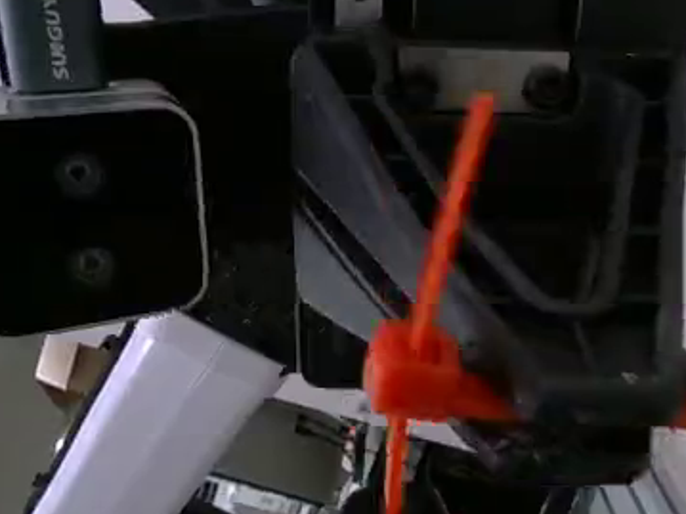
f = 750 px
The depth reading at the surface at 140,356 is 28.5 cm.
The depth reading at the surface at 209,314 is 26.3 cm.
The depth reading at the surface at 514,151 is 11.8 cm.
